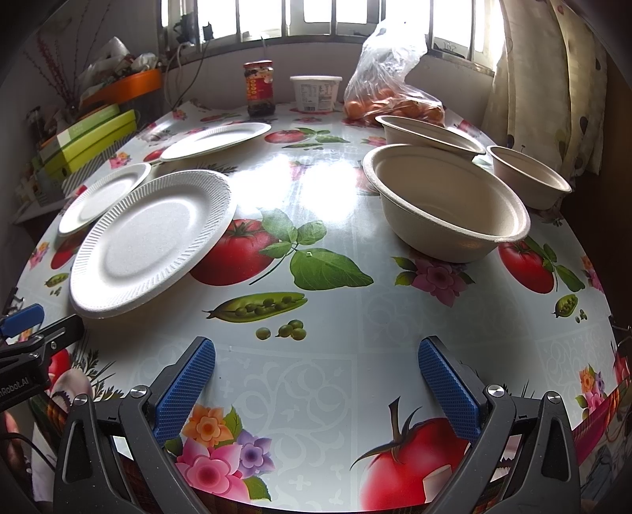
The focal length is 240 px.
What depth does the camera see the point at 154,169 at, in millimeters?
287 mm
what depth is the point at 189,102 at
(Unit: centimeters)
51.9 cm
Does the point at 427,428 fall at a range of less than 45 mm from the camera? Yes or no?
No
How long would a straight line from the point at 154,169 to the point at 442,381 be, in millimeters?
411 mm
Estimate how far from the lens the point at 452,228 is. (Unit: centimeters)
10.8 cm
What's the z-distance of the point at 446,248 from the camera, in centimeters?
13.0 cm
